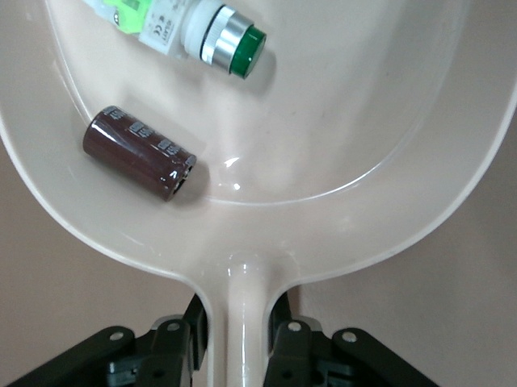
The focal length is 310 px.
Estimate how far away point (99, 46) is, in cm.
16.6
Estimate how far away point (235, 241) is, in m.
0.162
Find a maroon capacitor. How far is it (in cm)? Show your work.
Pixel: (117, 139)
Opposite edges: (90, 122), (184, 180)
Apparent size = √((184 - 90)² + (180 - 122)²) = 110 px
Actual size ≈ 5.5 cm
Depth = focal length × actual size / apparent size = 310 × 5.5 / 110 = 15.5 cm
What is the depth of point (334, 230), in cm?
15.7
